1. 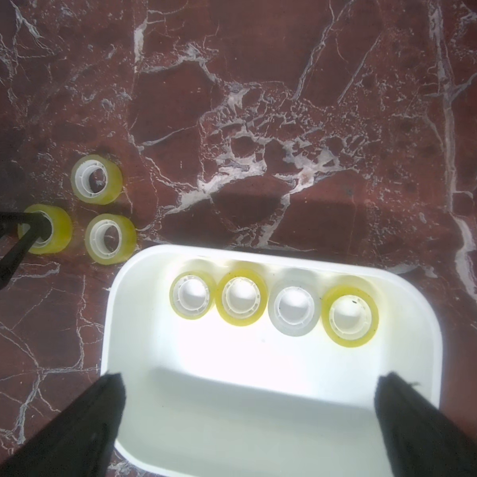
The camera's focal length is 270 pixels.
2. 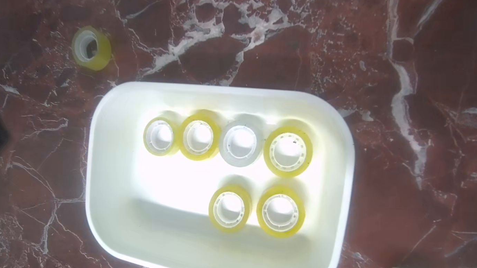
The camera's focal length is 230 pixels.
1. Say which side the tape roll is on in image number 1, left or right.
Left.
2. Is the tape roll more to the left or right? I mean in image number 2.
Left.
